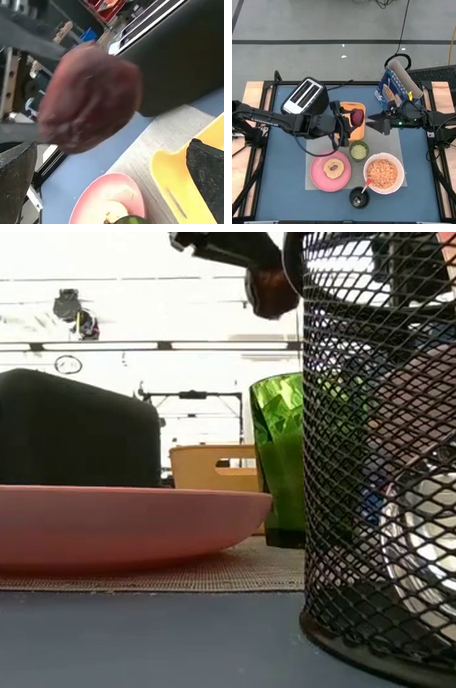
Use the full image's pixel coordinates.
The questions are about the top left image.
how wide the fruit near (90, 100) is?
1: 3 centimeters
2: 5 centimeters
2

distance camera the fruit near (90, 100)
1: 4 centimeters
2: 7 centimeters
3: 12 centimeters
3

